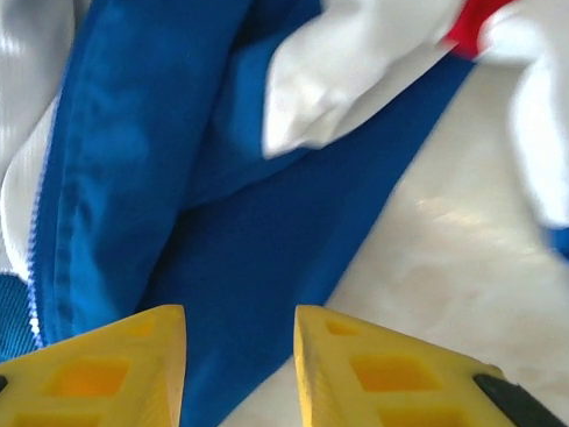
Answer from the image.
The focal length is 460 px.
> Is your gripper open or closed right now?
It's open.
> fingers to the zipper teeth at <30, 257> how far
0.113m.
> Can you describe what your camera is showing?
Two yellow gripper fingers reach over a crumpled blue garment with white, grey and red fabric around it, lying on a shiny cream-coloured surface.
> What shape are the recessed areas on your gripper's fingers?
They are roughly four-sided hollows with straight edges.
